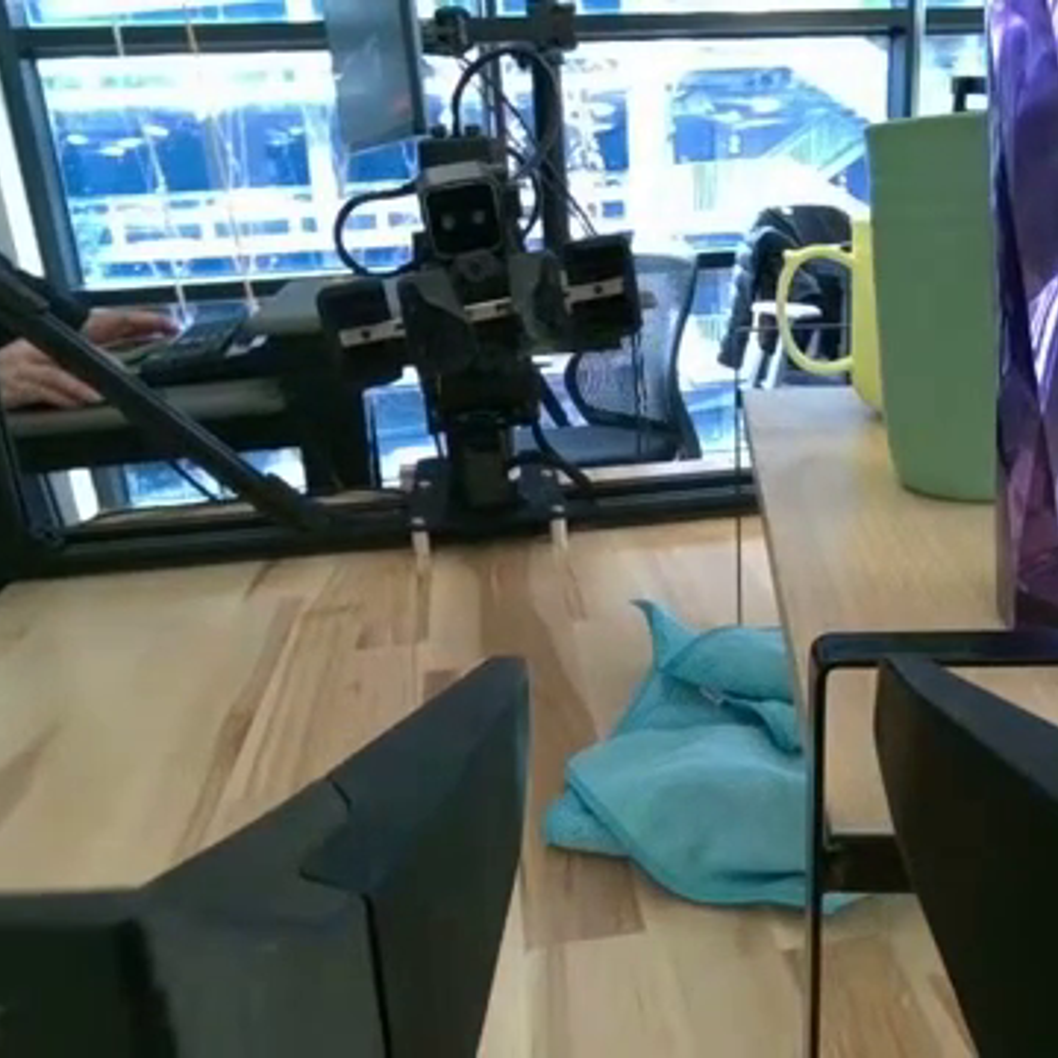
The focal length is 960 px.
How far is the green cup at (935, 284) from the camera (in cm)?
31.1
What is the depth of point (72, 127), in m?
3.432
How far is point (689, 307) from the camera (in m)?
3.474
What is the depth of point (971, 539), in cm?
29.4
